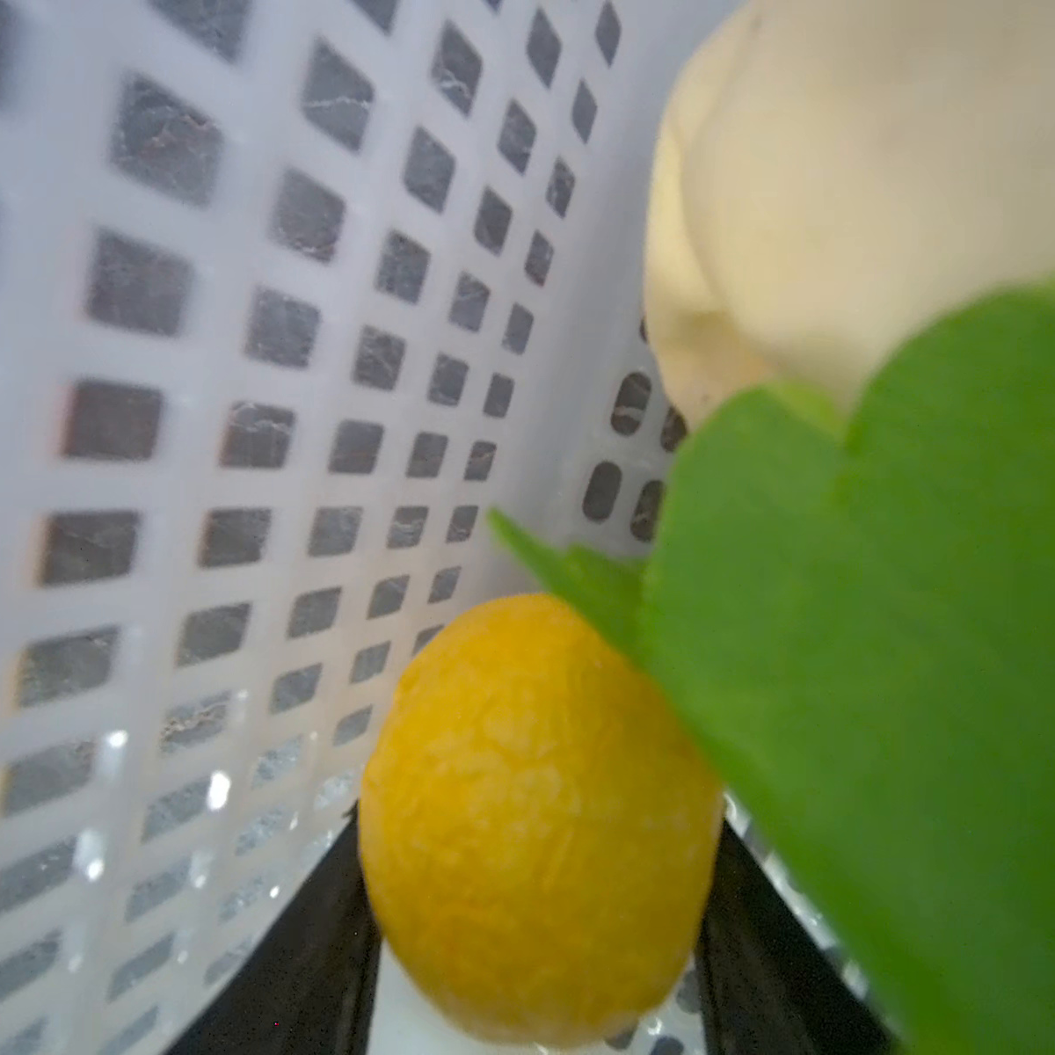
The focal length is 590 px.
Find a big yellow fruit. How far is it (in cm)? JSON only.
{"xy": [539, 785], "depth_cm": 6.3}
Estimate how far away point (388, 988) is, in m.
0.125
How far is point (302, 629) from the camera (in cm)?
7.5
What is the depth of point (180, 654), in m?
0.060
